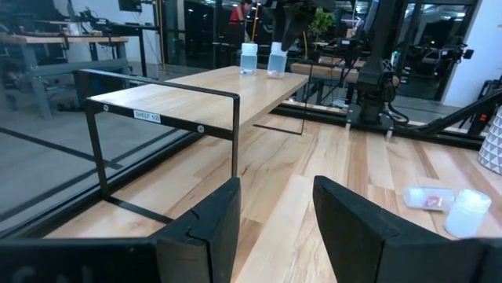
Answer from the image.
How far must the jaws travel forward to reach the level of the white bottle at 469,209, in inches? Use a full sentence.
The gripper's remaining advance to be level with the white bottle at 469,209 is 7.1 inches.
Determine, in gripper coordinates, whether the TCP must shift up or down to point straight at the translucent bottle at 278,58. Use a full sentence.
For pointing at the translucent bottle at 278,58, the required vertical shift in the tool frame is up.
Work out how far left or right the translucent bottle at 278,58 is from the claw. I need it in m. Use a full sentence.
The left/right gap between the gripper fingers and the translucent bottle at 278,58 measures 0.036 meters to the right.
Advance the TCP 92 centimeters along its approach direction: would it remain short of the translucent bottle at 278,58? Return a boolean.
false
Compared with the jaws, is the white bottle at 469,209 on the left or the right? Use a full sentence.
Relative to the gripper, the white bottle at 469,209 is on the right.
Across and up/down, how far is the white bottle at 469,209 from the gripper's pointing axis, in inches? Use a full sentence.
In the tool frame, pointing the fingers straight at the white bottle at 469,209 calls for a shift of 10.5 inches to the right and 5.3 inches down.
